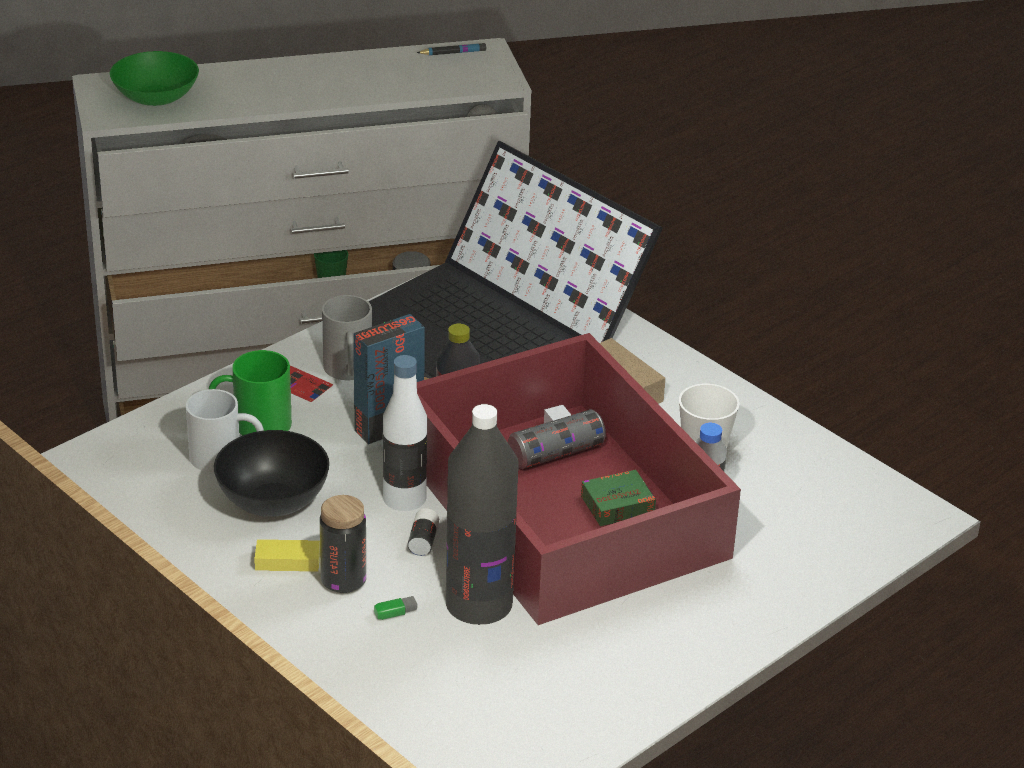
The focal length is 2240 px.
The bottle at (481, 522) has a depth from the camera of 279 centimetres.
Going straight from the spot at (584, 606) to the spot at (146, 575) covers 58 centimetres.
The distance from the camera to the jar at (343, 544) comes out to 288 centimetres.
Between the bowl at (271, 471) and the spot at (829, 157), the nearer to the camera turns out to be the bowl at (271, 471).
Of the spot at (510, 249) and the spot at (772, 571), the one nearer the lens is the spot at (772, 571).
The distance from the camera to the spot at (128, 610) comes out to 277 centimetres.
